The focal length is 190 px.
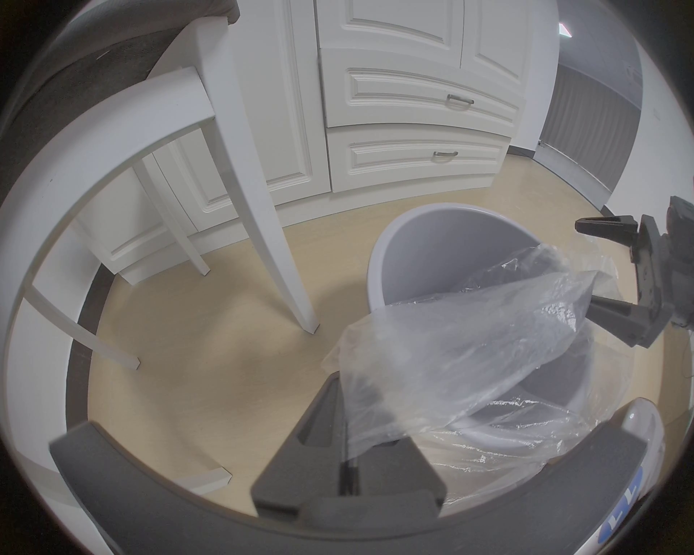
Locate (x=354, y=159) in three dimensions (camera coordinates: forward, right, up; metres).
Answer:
(0.456, 0.022, 0.322)

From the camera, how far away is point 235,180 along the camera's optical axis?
11.5 centimetres

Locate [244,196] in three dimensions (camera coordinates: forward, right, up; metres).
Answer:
(0.126, -0.078, 0.063)

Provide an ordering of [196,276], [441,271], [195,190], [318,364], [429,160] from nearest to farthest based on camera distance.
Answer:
[441,271] < [318,364] < [195,190] < [196,276] < [429,160]

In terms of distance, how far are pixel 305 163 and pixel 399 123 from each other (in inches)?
10.74

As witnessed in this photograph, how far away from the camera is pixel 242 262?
18.89 inches

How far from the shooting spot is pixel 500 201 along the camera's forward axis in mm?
645

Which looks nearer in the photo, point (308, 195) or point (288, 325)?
point (288, 325)

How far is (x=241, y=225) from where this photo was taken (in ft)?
1.622

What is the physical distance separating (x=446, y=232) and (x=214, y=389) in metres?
0.461

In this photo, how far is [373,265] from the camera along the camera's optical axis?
126 mm

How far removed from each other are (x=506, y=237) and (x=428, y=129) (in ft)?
1.551

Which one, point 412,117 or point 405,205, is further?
point 405,205

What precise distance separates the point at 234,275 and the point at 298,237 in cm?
20.5

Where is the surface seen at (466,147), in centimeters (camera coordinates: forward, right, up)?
(50.5, 42.2, 46.3)

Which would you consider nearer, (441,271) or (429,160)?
(441,271)

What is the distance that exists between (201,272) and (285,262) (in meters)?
0.420

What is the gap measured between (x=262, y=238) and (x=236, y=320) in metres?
0.300

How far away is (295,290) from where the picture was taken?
241mm

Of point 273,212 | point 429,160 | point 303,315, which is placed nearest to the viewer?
point 273,212

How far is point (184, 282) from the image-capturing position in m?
0.447

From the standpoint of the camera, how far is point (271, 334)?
35.4 cm

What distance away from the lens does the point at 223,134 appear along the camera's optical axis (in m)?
0.088
